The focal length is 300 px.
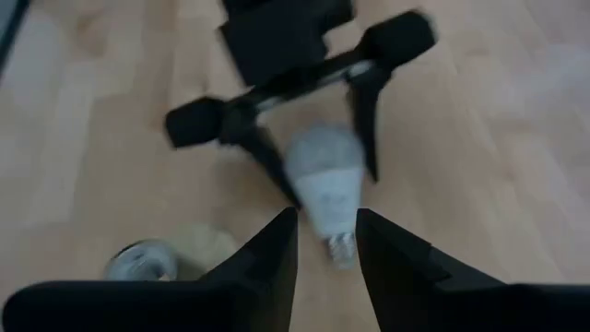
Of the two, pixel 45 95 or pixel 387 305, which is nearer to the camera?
pixel 387 305

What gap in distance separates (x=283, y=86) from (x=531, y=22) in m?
0.315

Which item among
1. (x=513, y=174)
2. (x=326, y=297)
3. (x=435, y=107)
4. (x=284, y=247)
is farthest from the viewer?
(x=435, y=107)

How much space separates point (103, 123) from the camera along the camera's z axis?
0.308 m

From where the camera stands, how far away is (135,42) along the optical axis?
35.7cm

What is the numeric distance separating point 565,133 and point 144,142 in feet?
1.295

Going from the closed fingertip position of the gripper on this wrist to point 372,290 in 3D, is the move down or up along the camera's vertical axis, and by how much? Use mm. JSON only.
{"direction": "down", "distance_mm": 18}

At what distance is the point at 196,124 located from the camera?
204 millimetres

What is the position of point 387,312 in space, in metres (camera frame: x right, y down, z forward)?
(0.024, 0.038, 0.078)

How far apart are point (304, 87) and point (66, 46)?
1.103ft

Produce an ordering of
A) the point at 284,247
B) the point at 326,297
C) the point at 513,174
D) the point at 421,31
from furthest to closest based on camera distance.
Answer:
the point at 513,174 > the point at 326,297 > the point at 421,31 > the point at 284,247

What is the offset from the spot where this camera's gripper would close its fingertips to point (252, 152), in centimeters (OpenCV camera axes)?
(-4.2, -2.9, 10.6)

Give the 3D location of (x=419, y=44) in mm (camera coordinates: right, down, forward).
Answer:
(77, -77, 187)

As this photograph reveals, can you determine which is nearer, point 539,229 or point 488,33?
point 539,229

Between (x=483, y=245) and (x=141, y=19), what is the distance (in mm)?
445

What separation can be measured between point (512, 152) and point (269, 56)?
9.43 inches

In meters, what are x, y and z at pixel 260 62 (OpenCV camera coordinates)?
(-0.018, -0.052, 0.150)

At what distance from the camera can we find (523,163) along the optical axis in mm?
259

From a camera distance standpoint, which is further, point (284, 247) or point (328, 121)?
point (328, 121)

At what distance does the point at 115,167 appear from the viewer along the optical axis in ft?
0.933

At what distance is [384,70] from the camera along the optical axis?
20.1 centimetres

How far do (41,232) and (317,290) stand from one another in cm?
24.4

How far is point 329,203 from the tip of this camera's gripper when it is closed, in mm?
98

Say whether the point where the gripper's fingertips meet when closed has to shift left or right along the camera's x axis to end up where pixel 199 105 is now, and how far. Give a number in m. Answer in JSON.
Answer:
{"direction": "left", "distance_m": 0.076}

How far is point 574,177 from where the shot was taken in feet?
0.824

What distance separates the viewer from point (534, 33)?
0.323m

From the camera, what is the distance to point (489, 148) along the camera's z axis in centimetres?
26.8
